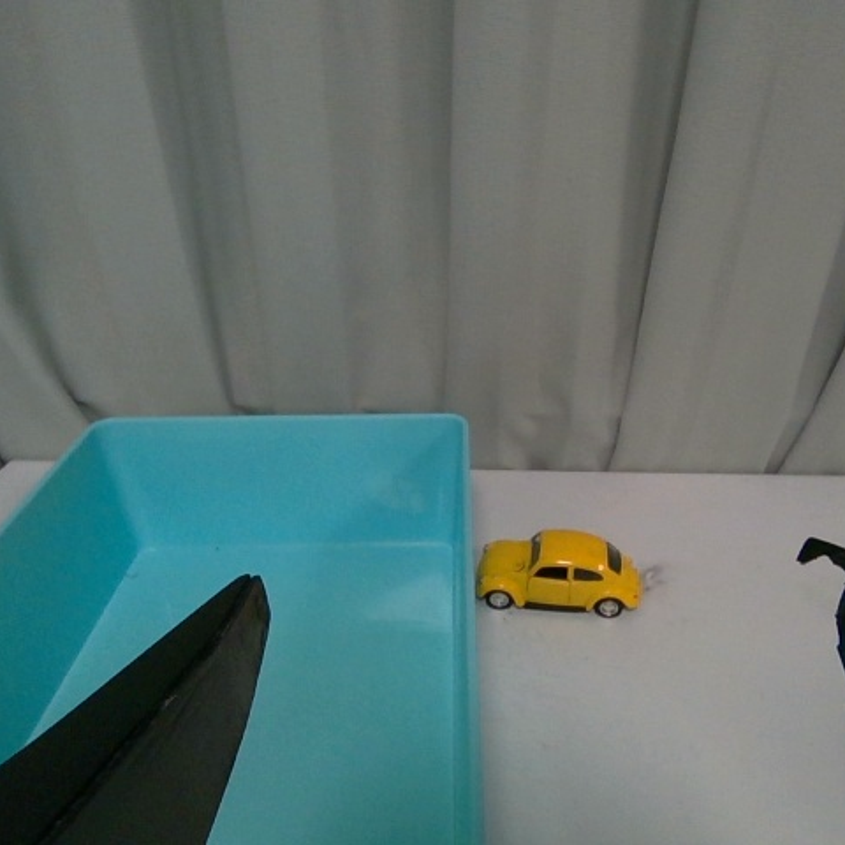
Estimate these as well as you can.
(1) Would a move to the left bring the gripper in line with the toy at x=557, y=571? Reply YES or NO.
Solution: NO
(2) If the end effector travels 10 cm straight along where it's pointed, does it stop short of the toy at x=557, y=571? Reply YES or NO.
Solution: YES
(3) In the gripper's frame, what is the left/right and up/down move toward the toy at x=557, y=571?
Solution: right: 4.2 cm; down: 22.0 cm
